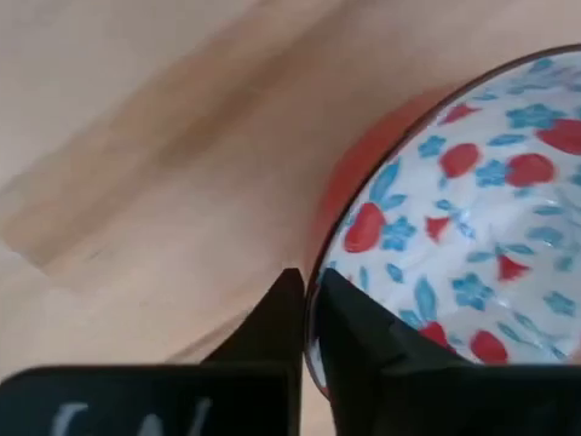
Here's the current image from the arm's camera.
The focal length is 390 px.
Operator: Work out which of the point at (274, 53) and the point at (228, 235) is closer to the camera.
Robot: The point at (274, 53).
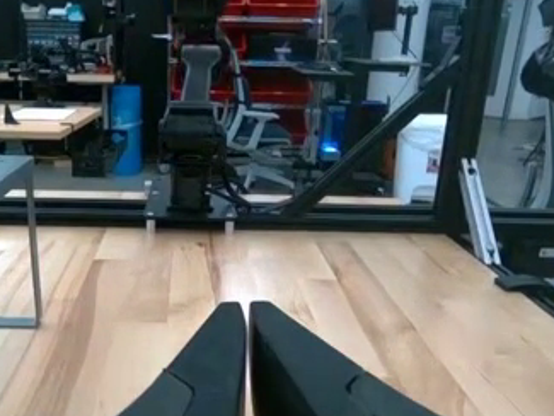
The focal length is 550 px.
Operator: Work out which of the point at (198, 387) and the point at (263, 277) is closer to the camera.
Robot: The point at (198, 387).
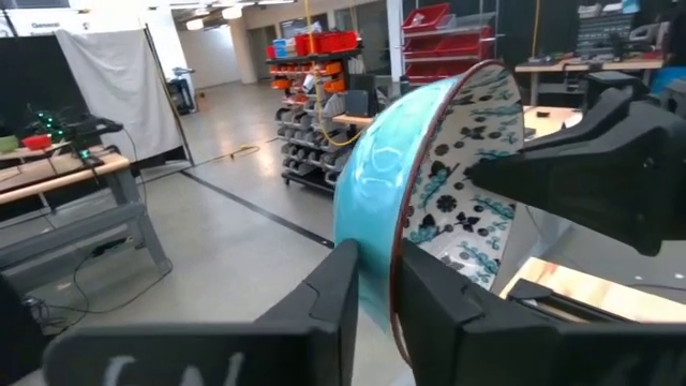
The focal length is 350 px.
Operator: Work out which of the point at (449, 49) and the point at (368, 17) is closer to the camera.
Robot: The point at (449, 49).
